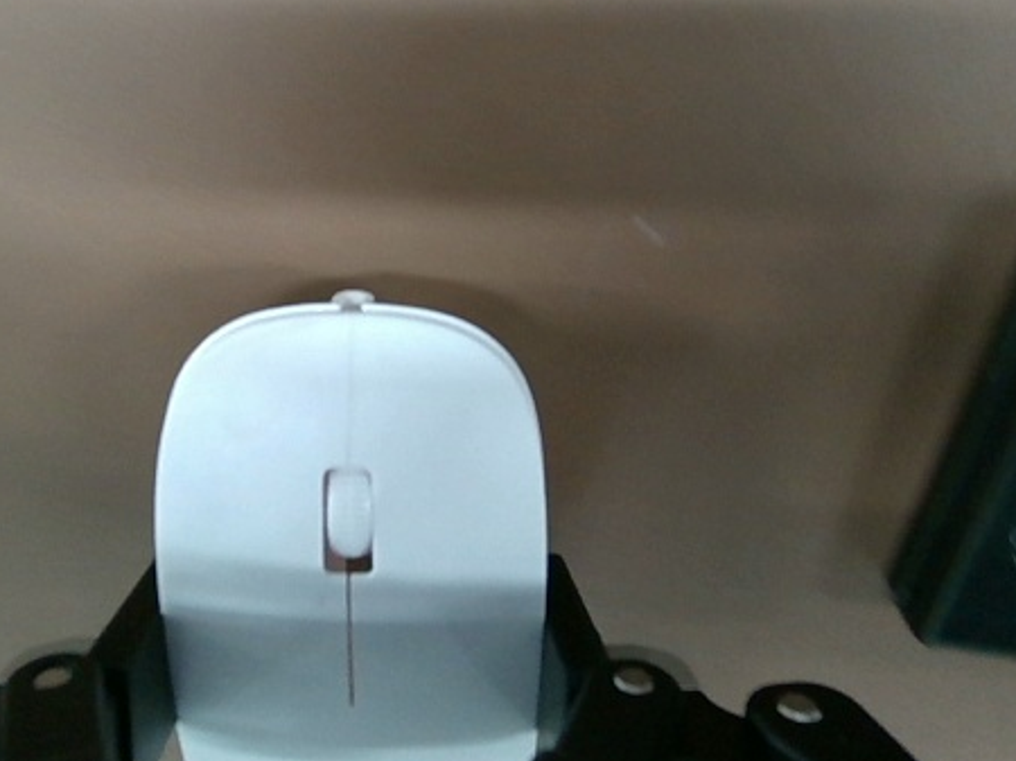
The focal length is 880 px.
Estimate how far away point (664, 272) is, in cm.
14.1
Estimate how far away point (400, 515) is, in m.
0.129
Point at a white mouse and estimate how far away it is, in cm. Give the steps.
Pixel: (355, 540)
Endpoints: (156, 543), (545, 543)
Size in the image = 545 − 156 = 389 px
True size ≈ 5.8 cm
Depth = focal length × true size / size in the image = 880 × 5.8 / 389 = 13.1 cm
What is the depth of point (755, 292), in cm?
14.2
